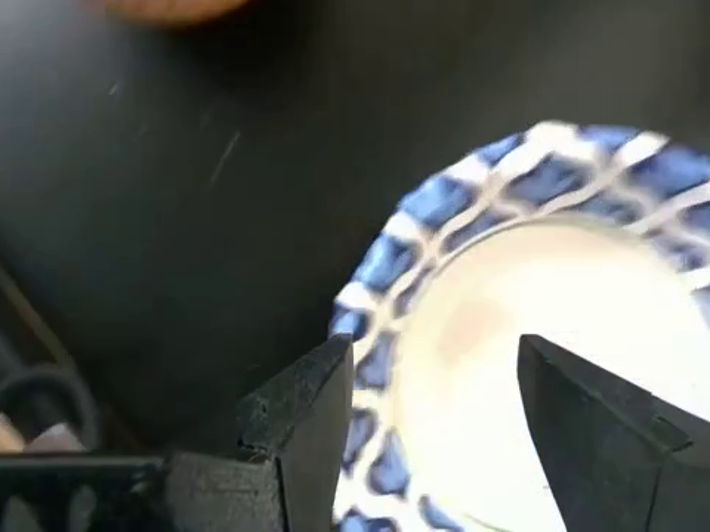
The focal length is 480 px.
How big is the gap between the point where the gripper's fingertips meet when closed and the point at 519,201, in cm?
8.3

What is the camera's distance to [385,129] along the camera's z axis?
0.200 m

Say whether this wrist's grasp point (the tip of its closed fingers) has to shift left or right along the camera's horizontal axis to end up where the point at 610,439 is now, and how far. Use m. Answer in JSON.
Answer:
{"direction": "right", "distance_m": 0.018}

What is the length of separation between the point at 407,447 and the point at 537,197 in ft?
0.349

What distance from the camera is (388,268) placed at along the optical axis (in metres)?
0.162

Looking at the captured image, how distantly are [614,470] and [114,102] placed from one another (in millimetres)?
225

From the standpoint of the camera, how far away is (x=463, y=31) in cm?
19.6

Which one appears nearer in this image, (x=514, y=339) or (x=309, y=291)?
(x=514, y=339)

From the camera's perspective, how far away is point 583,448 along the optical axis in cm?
7.4

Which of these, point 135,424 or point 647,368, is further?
point 135,424

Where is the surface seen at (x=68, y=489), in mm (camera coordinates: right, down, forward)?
(-21, 17, 37)

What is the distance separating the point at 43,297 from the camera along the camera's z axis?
0.215 m

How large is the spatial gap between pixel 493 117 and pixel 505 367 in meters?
0.102

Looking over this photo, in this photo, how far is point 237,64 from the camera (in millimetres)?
206

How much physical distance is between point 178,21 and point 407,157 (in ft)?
0.357

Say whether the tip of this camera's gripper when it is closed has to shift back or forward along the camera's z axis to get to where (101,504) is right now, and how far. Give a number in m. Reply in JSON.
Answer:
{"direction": "back", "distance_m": 0.071}

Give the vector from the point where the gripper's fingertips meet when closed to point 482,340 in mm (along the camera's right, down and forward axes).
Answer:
(31, 9, 73)

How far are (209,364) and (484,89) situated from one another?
164mm

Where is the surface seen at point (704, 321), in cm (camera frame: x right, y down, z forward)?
(13.2, 2.1, 17.0)

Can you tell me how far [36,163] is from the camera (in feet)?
0.707

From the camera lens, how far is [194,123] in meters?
0.208

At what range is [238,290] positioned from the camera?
20.8cm

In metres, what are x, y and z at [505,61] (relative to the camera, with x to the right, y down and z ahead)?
(0.063, -0.085, 0.195)

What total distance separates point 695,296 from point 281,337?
0.540 feet
